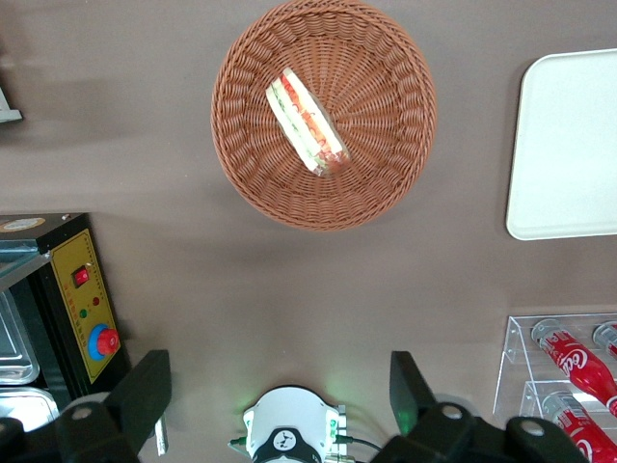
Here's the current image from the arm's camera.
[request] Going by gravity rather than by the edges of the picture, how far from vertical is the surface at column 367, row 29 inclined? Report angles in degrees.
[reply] 24°
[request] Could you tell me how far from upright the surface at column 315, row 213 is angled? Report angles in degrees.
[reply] 35°
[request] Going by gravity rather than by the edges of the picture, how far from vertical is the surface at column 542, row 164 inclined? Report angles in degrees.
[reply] 90°
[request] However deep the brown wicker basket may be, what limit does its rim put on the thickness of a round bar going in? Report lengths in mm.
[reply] 274 millimetres
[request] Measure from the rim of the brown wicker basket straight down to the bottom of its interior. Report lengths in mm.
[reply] 45 millimetres
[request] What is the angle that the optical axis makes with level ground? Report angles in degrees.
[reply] 69°
